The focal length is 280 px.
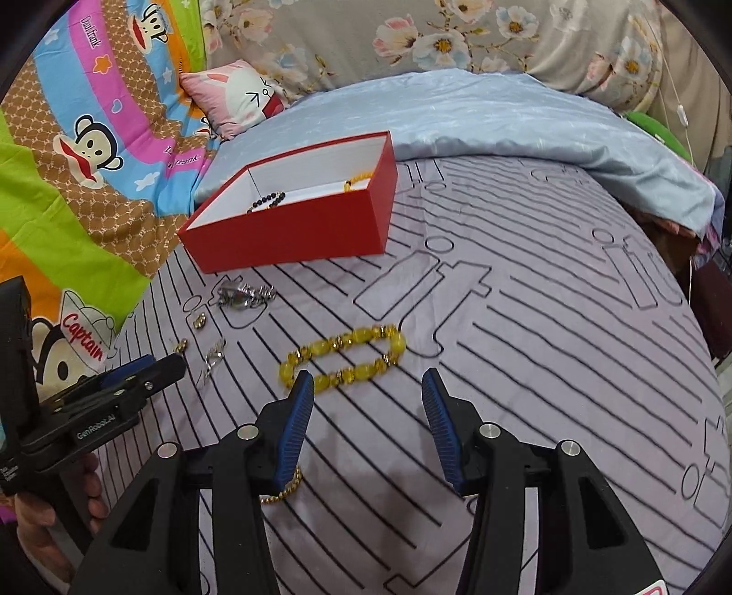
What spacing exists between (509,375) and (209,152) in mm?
850

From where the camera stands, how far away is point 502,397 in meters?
0.149

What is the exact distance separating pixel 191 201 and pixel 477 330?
548 mm

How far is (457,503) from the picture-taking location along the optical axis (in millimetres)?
118

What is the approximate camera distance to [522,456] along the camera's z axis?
0.208 feet

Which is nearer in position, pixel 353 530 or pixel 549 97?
pixel 353 530

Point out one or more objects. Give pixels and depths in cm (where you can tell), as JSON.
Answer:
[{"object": "blue quilt", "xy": [503, 119], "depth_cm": 38.8}, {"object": "gold bead chain", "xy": [284, 490]}, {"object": "grey striped bedspread", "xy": [549, 343], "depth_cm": 16.0}, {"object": "yellow bead bracelet", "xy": [343, 357]}]

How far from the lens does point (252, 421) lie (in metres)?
0.174

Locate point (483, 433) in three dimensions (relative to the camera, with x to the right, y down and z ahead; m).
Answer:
(0.035, 0.038, 0.075)

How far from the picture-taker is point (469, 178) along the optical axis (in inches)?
12.35

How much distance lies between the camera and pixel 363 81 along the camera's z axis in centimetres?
86.5

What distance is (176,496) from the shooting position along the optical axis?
4.9 centimetres

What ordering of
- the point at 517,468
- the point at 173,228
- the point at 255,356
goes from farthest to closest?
the point at 173,228 > the point at 255,356 > the point at 517,468

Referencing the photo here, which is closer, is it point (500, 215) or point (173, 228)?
point (500, 215)

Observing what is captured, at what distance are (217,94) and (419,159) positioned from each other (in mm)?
821

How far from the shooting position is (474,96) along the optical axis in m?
0.565

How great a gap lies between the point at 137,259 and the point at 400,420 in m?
0.521

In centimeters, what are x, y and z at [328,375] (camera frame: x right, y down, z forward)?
(-2.6, 4.5, 18.3)
